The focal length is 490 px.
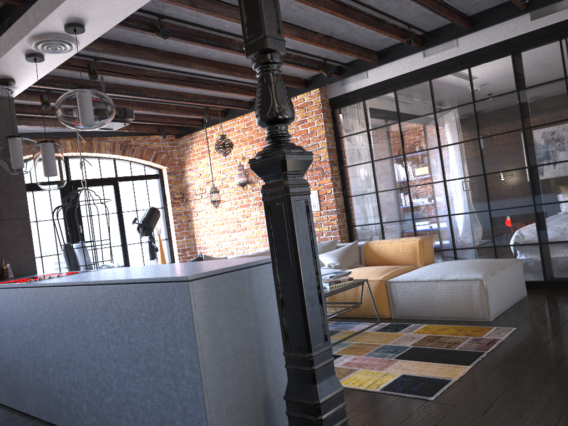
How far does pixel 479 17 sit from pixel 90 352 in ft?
14.6

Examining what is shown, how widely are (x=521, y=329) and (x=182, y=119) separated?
538 cm

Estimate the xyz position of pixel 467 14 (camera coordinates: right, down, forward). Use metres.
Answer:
(1.77, -1.94, 4.75)

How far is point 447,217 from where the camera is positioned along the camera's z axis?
536cm

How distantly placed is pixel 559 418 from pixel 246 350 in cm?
137

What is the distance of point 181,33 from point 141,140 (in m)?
3.94

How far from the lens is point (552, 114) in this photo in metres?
4.61

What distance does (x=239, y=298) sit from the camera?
2.11 metres

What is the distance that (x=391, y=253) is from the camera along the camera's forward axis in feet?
17.0

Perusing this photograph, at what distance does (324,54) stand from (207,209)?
10.8 ft

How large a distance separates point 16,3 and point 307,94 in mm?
3684

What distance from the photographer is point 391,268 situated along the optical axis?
4795mm

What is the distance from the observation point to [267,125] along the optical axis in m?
1.98

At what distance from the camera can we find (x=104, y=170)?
43.2 metres

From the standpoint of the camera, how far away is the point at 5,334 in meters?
3.25

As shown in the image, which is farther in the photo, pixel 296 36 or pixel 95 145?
pixel 95 145

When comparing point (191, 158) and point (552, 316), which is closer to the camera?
point (552, 316)

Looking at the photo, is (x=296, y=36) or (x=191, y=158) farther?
(x=191, y=158)

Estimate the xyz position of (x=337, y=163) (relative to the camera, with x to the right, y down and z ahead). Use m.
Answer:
(0.67, -0.66, 6.20)

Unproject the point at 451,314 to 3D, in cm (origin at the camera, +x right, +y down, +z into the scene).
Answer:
(138, 81, 404)

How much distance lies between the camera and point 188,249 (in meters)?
7.99

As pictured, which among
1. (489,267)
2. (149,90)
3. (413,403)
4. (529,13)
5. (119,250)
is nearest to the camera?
(413,403)

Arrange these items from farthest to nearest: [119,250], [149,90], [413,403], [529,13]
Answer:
[119,250] → [149,90] → [529,13] → [413,403]
